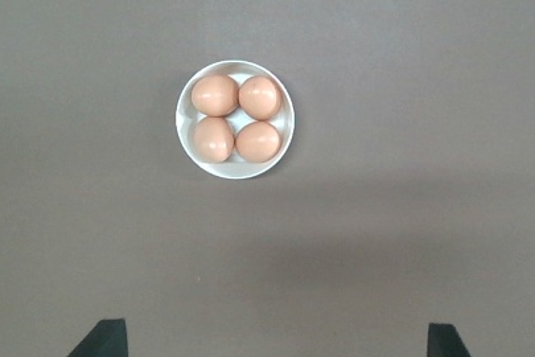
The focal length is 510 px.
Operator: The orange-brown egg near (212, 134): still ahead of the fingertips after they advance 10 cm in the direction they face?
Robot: yes
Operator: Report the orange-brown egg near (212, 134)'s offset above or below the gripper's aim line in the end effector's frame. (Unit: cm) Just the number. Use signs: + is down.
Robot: -3.3
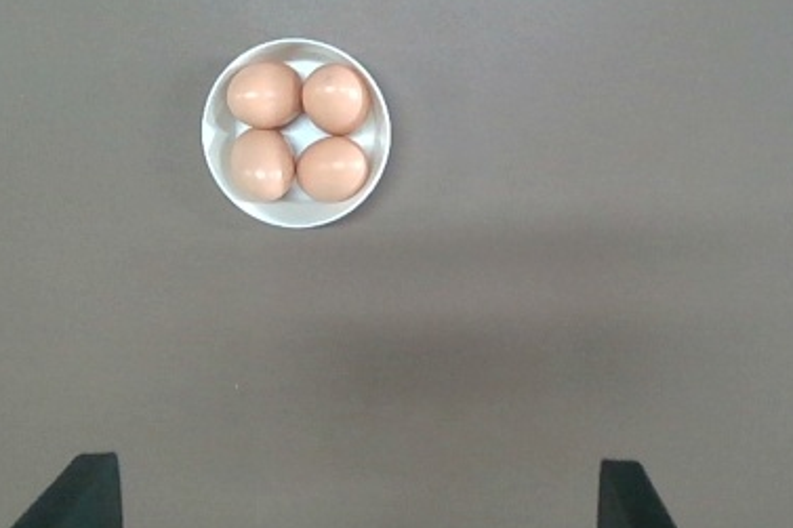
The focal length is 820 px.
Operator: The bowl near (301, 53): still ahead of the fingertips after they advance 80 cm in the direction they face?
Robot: no
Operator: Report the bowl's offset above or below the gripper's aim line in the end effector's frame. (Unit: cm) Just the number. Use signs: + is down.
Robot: -10.0
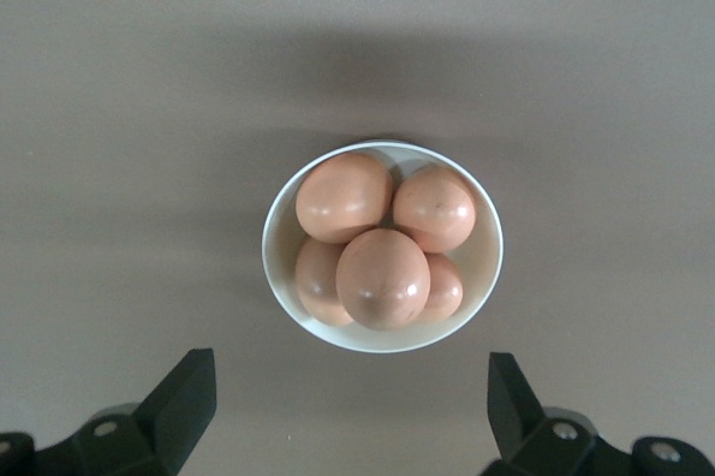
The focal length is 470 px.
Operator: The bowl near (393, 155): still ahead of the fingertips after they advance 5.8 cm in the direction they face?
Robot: yes
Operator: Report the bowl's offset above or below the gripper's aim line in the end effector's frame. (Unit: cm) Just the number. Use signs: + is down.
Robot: -7.0
